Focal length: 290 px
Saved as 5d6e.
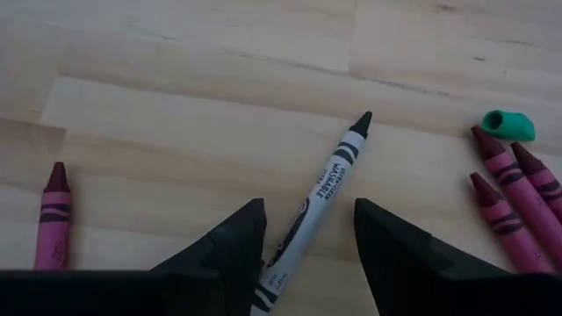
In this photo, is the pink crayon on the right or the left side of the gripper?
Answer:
Left
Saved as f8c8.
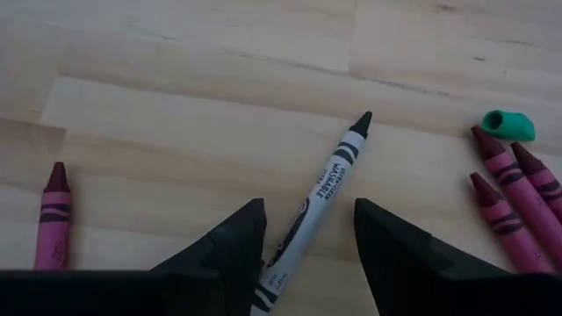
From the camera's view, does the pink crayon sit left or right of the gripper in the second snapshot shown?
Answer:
Left
